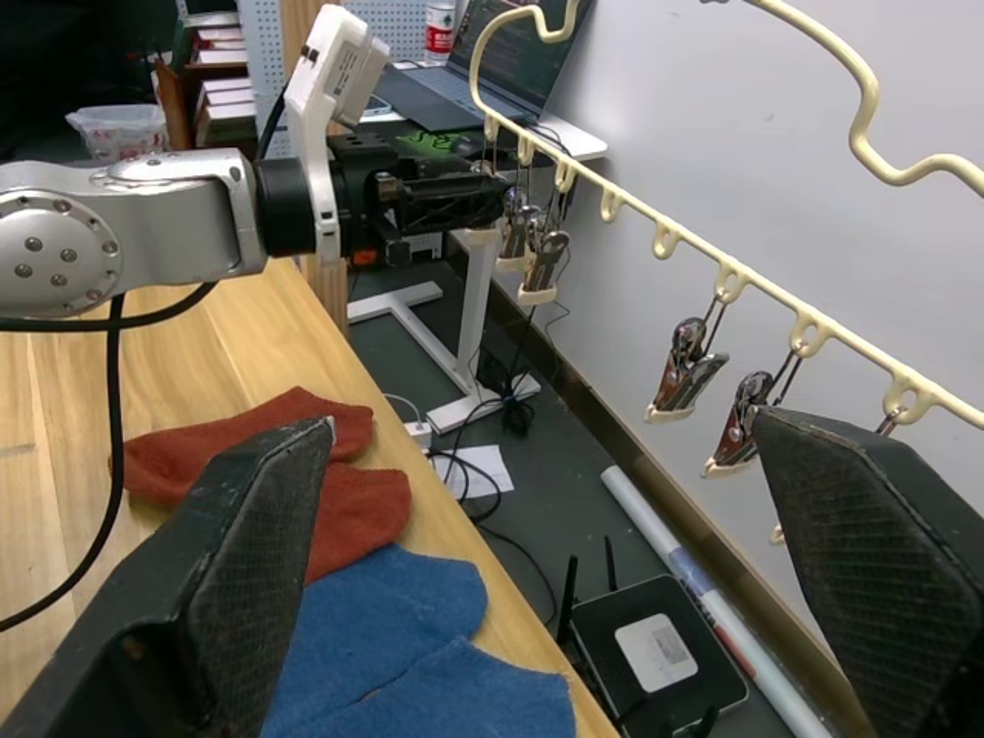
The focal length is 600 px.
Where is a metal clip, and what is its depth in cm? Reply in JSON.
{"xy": [692, 368], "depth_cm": 30.6}
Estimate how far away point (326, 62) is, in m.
0.287
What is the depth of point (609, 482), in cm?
126.8
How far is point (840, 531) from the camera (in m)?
0.079
